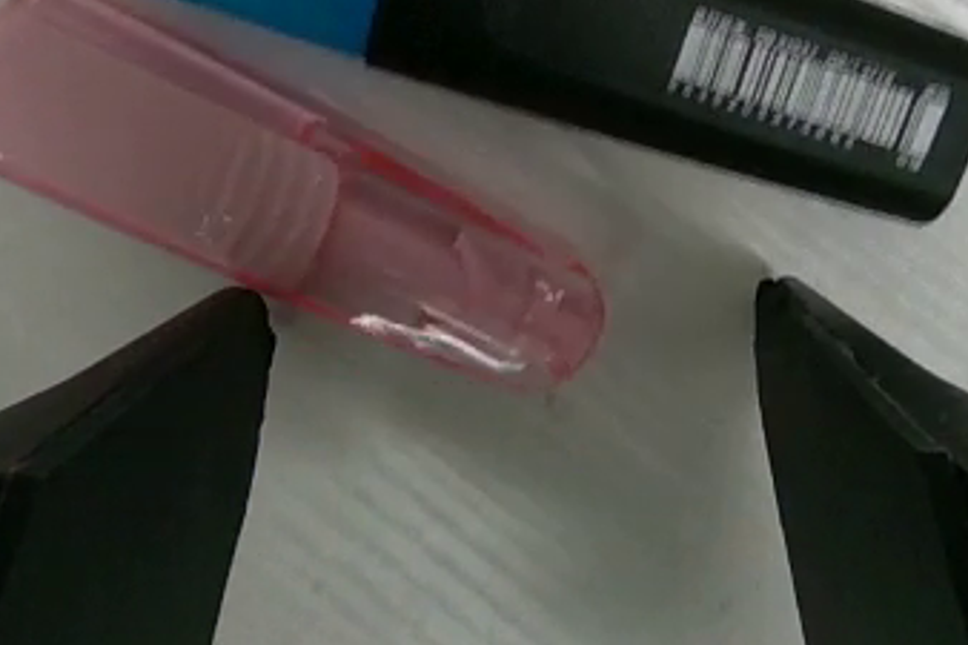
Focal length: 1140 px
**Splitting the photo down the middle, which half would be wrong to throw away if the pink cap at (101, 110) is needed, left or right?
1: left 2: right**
1: left

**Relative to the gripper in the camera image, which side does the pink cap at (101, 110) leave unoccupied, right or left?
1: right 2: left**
1: right

